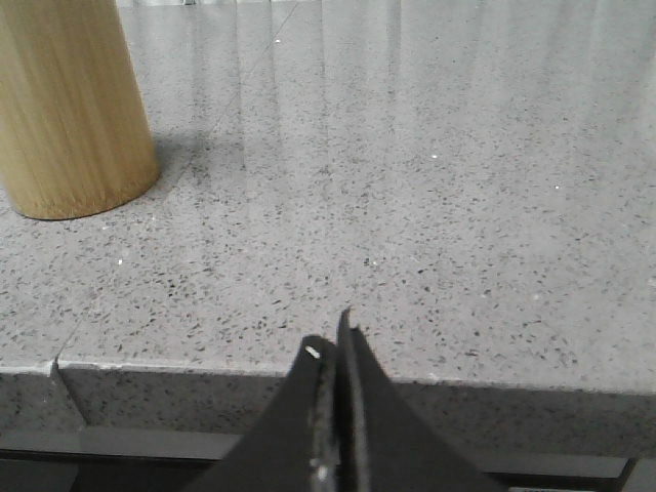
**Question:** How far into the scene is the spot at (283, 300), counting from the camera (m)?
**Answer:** 0.206m

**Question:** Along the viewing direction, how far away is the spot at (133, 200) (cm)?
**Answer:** 27.6cm

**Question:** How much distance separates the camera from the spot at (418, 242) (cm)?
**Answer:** 23.3cm

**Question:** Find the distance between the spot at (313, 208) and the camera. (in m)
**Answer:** 0.261m

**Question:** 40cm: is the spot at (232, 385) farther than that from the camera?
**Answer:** No

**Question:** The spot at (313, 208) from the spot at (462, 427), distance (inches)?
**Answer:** 5.0in

